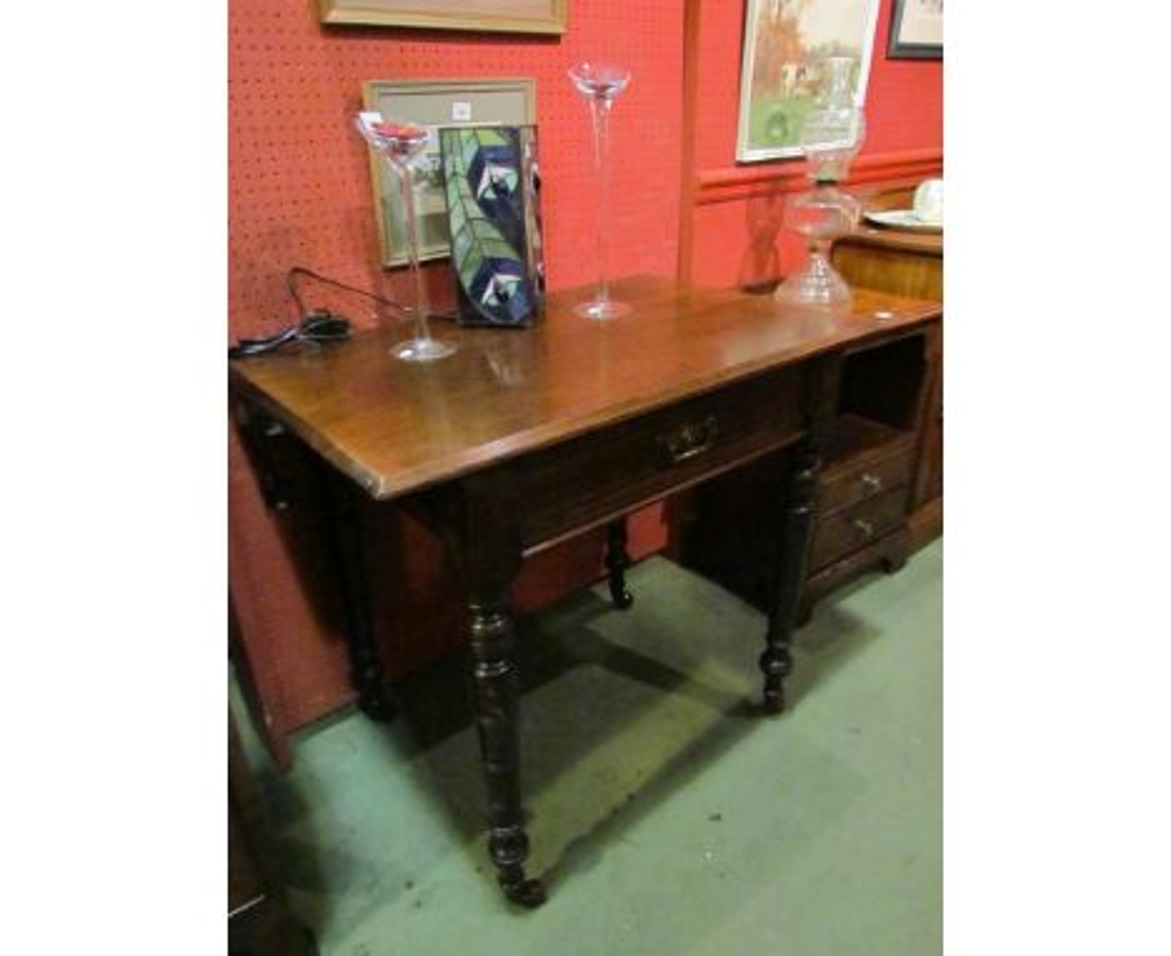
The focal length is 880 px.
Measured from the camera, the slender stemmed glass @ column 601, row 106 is 132.6 cm away.
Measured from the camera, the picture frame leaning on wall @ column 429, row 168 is 134.2 cm away.
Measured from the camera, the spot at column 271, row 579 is 149.0 cm away.
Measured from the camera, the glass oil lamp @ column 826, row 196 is 176.4 cm away.
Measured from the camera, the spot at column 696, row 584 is 206.7 cm away.
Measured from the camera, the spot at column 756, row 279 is 204.9 cm away.
